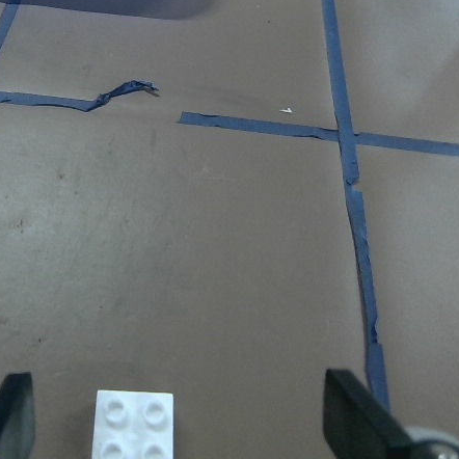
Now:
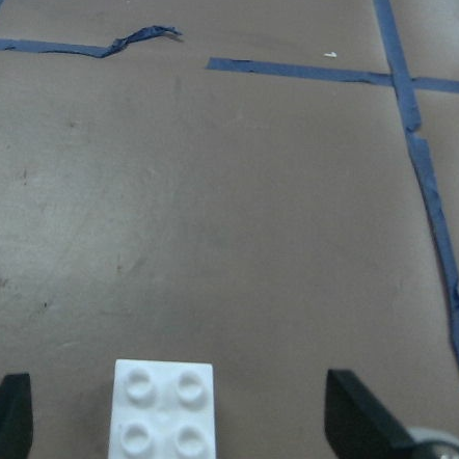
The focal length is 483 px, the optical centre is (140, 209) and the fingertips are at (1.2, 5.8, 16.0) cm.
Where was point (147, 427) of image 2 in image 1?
[121, 445]
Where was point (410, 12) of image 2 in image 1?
[359, 68]
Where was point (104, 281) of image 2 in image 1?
[88, 320]
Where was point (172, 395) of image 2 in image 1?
[141, 419]
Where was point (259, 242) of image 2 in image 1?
[216, 285]
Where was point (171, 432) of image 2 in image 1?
[139, 449]
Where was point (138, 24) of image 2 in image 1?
[120, 78]
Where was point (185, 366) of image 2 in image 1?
[152, 395]
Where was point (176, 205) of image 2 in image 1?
[148, 251]
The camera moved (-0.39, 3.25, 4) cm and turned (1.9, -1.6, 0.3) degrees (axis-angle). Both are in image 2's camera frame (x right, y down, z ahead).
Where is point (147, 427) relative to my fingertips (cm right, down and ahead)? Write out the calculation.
Same point in image 1: (121, 445)
Lens distortion: small
Without the rotation = (121, 445) rotated by (-1.9, 1.6, -0.3) degrees = (136, 465)
Parallax in y = 465 - 427 = 38 px
Pixels from centre = 465 - 209 = 256 px
Depth = (focal length · move down - pixels from centre · move ahead) / parallax = (483 · 3.25 - 256 · 4) / 38 = (1569.75 - 1024) / 38 = 545.75 / 38 = 14.4 cm
Right of the camera = (x - centre x) · depth / focal length = (147 - 140) · 14.4 / 483 = 0.2 cm
Down from the camera = (y - centre y) · depth / focal length = (427 - 209) · 14.4 / 483 = 6.5 cm
From the fingertips = (right, down, depth) - fingertips = (0.2, 6.5, 14.4) - (1.2, 5.8, 16.0) = (-1.0, 0.7, -1.6) cm
Between the fingers? yes
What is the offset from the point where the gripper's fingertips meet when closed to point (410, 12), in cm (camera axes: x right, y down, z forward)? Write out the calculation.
Same point in image 1: (359, 68)
Lens distortion: small
Without the rotation = (359, 68) rotated by (-1.9, 1.6, -0.3) degrees = (373, 82)
Parallax in y = 82 - 12 = 70 px
Pixels from centre = 82 - 209 = -127 px
Depth = (focal length · move down - pixels from centre · move ahead) / parallax = (483 · 3.25 - (-127) · 4) / 70 = (1569.75 - (-508)) / 70 = 2077.75 / 70 = 29.7 cm
Right of the camera = (x - centre x) · depth / focal length = (410 - 140) · 29.7 / 483 = 16.6 cm
Down from the camera = (y - centre y) · depth / focal length = (12 - 209) · 29.7 / 483 = -12.1 cm
From the fingertips = (right, down, depth) - fingertips = (16.6, -12.1, 29.7) - (1.2, 5.8, 16.0) = (15.4, -17.9, 13.7) cm
Between the fingers? no
